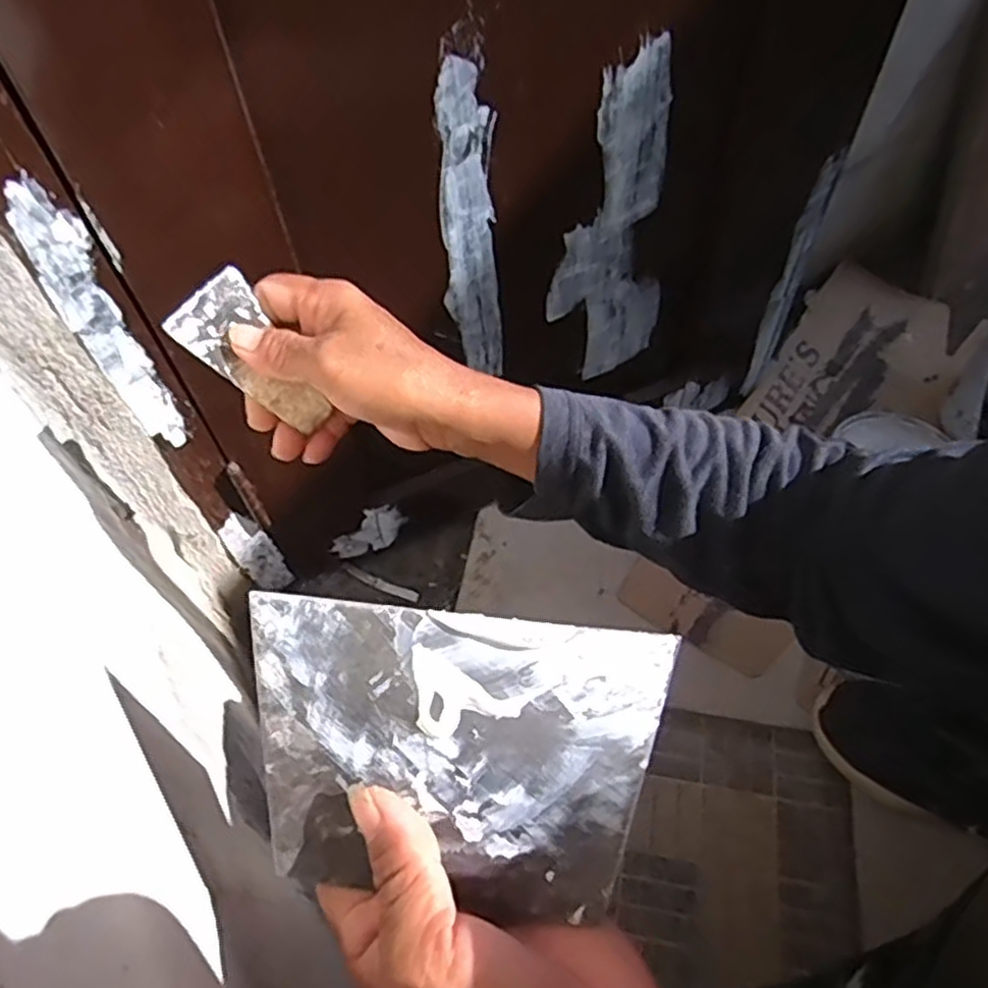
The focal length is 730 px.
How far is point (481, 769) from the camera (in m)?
0.248
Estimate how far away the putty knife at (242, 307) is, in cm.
39.8
